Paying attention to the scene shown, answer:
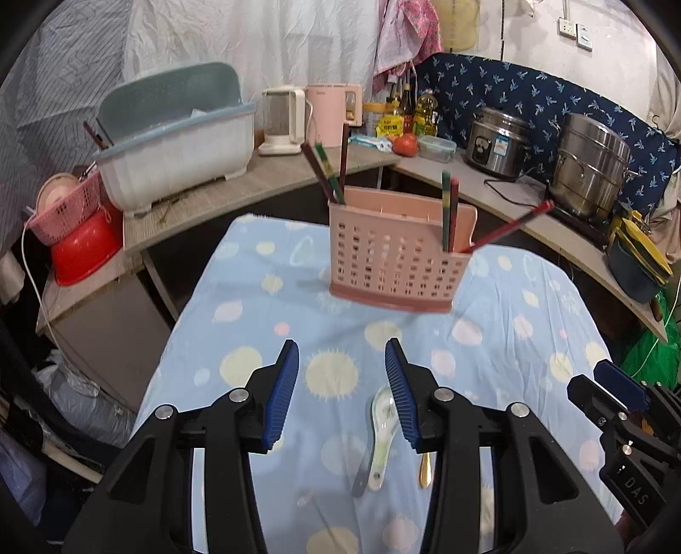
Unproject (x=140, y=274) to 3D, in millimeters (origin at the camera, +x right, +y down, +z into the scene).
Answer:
(-449, -5, 463)

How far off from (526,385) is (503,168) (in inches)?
33.58

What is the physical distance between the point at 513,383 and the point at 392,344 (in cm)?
27.8

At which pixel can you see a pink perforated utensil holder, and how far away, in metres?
(396,260), 0.322 metres

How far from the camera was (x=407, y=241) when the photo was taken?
0.981 ft

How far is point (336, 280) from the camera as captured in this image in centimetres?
37.6

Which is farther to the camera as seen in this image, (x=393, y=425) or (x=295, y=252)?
(x=295, y=252)

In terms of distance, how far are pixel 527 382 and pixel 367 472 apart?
0.238m

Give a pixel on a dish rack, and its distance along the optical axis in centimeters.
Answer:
[179,145], 42.5 centimeters

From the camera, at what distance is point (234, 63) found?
0.577 m

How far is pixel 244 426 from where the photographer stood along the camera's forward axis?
6.5cm

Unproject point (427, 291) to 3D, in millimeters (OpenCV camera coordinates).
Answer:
(119, 20, 347)

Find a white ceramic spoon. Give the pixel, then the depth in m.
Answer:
[383,439], 0.228 m

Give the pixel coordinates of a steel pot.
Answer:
[592,166]

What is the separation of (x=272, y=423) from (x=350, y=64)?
1254 millimetres

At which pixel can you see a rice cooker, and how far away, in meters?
[498,141], 0.734 meters

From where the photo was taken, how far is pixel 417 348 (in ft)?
1.046

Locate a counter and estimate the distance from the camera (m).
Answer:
(238, 192), 0.526 m

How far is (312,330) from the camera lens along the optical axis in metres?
0.337

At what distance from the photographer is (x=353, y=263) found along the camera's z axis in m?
0.345

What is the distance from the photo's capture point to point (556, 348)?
0.971 ft

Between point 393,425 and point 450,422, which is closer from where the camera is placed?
point 450,422

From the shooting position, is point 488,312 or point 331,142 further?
point 331,142
